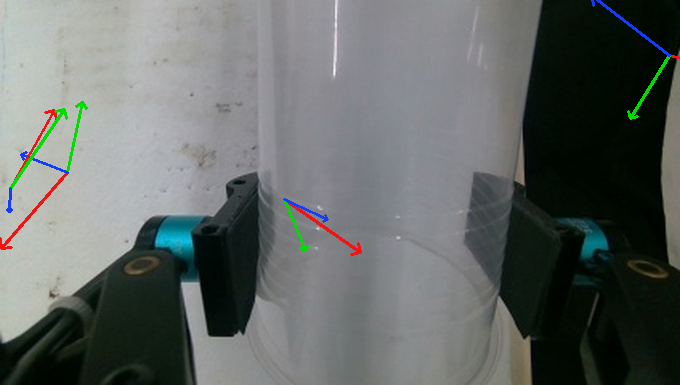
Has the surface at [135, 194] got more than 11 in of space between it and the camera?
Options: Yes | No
No
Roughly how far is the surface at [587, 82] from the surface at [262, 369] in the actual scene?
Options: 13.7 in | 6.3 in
13.7 in
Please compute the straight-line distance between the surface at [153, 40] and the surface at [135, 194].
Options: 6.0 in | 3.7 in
3.7 in
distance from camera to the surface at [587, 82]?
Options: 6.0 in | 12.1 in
12.1 in
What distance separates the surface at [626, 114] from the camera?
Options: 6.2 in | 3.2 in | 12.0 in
12.0 in
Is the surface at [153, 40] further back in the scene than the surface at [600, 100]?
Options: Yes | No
No
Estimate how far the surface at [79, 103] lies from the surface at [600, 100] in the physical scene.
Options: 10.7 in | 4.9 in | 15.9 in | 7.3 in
15.9 in
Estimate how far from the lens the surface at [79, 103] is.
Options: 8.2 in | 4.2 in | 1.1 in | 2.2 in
8.2 in
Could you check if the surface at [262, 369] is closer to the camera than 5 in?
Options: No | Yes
No
